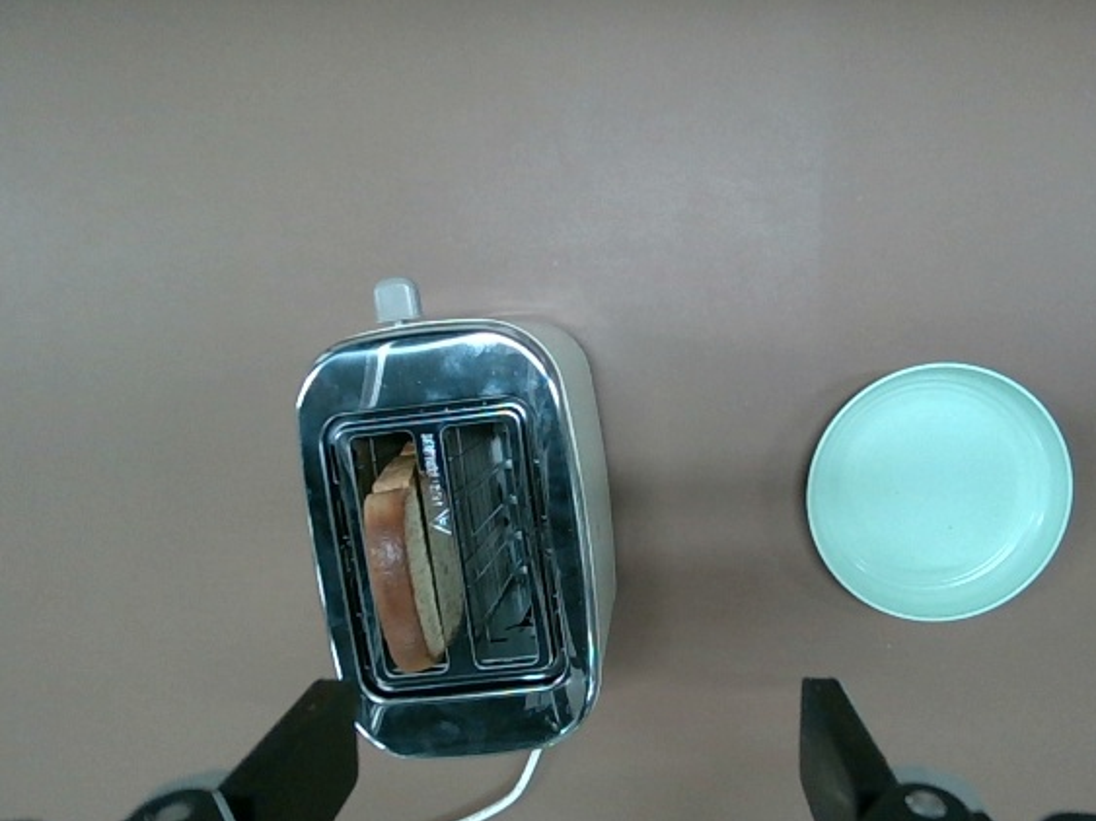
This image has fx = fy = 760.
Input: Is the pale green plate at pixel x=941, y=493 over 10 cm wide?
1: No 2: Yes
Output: 2: Yes
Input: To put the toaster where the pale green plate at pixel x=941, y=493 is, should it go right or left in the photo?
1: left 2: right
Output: 2: right
